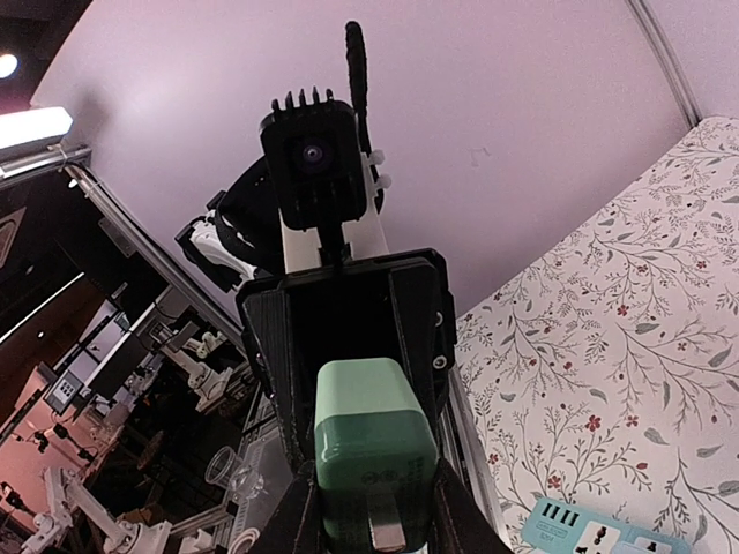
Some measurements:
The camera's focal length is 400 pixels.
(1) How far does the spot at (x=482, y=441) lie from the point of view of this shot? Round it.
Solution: 18 inches
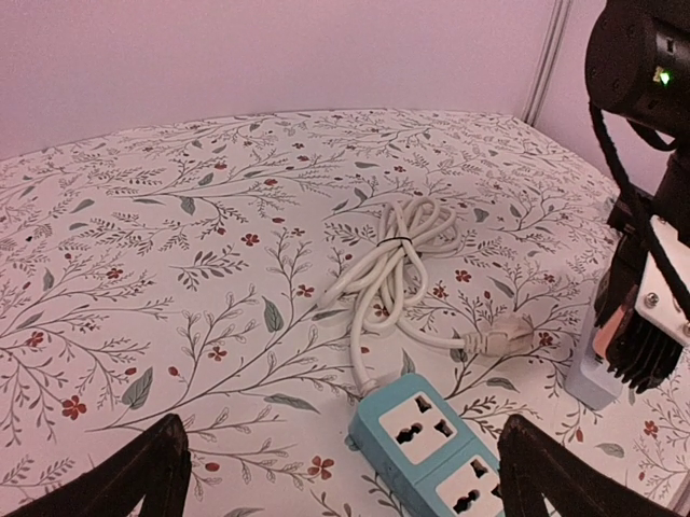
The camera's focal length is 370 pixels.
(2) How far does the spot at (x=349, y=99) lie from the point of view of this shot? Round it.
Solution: 25 inches
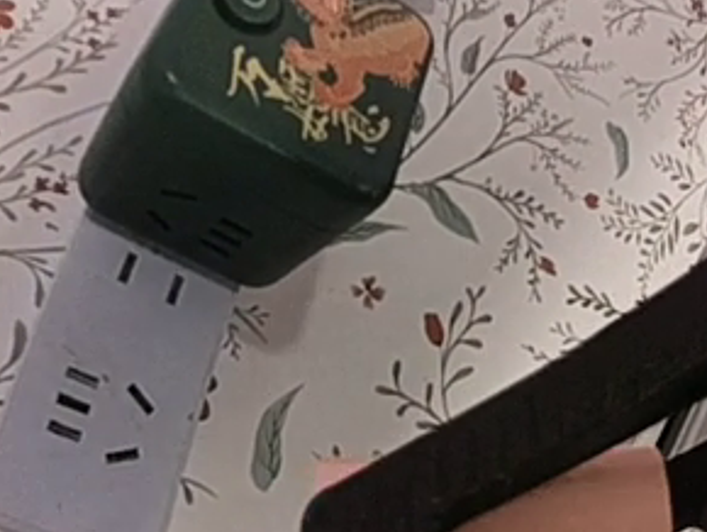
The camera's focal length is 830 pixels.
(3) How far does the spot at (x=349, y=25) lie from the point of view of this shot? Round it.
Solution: 7 inches
